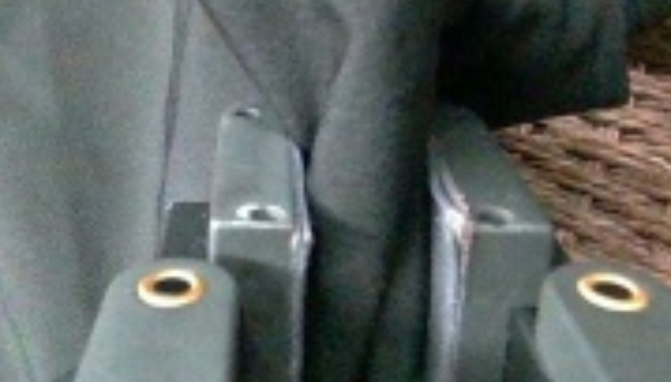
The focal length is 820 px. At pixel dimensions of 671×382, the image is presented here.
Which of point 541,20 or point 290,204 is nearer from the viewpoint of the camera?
point 290,204

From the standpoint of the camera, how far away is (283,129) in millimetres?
96

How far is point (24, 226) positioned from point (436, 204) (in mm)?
112

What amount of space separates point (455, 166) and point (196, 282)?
0.108 feet

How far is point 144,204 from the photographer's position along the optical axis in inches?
6.59

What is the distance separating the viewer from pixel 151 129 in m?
0.170

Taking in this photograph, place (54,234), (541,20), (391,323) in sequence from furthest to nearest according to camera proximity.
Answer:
(54,234) > (541,20) > (391,323)

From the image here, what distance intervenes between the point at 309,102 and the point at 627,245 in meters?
0.154

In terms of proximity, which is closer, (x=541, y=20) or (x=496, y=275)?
(x=496, y=275)

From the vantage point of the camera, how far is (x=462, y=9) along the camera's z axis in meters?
0.113

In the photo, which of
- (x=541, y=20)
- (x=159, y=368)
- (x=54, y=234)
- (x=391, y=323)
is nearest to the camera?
(x=159, y=368)

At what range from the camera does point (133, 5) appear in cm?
17.6

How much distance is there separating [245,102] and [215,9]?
0.026 m

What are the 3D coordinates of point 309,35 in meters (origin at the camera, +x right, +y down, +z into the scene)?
(-0.003, -0.017, 0.087)

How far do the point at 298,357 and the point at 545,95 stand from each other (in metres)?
0.072

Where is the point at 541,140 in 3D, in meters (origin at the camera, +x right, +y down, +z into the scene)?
(0.060, -0.015, 0.244)

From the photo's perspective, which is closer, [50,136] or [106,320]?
[106,320]

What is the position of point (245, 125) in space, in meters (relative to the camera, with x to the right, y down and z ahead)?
(-0.011, -0.008, 0.101)

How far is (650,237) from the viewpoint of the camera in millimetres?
220

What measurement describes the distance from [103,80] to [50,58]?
1.4cm

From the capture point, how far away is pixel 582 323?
0.072 metres

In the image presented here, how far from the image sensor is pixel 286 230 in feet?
0.255

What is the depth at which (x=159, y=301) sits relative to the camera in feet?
0.232
